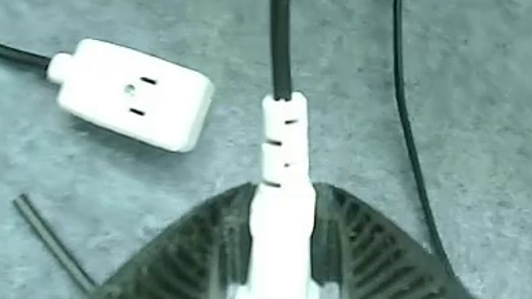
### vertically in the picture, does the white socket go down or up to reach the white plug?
down

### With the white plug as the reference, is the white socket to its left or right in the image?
left

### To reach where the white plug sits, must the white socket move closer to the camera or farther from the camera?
closer

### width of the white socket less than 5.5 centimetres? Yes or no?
Yes.

